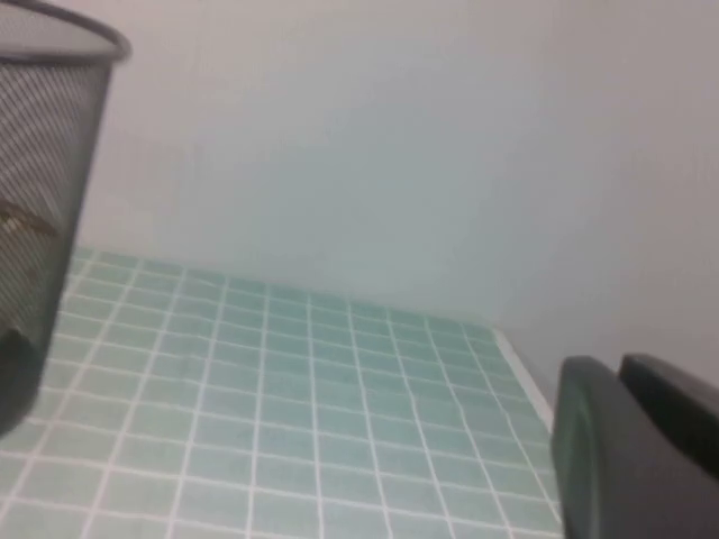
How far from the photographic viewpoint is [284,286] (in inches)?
31.15

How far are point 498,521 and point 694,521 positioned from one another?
47.7 cm

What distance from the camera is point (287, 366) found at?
2.082 feet

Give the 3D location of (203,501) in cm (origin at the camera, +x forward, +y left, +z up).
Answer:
(45.4, 10.2, -14.4)

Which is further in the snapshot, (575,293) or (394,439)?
(575,293)

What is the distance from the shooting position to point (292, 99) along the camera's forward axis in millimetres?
698

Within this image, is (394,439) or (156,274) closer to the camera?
(394,439)

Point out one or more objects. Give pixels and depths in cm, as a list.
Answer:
- wastebasket (45, 168): 38.4 cm

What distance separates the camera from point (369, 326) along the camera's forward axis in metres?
0.754

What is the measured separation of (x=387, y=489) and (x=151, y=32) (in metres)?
0.481

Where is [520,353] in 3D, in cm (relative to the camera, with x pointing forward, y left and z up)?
(84.5, -20.2, -8.6)

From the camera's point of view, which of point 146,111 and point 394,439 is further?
point 146,111

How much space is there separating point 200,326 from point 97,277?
4.93 inches

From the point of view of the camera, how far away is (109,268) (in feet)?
2.361

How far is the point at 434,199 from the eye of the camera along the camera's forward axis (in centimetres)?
75.3

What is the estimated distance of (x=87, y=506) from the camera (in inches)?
16.71

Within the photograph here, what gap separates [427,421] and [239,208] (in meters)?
0.313

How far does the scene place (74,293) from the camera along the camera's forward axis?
65.6 centimetres
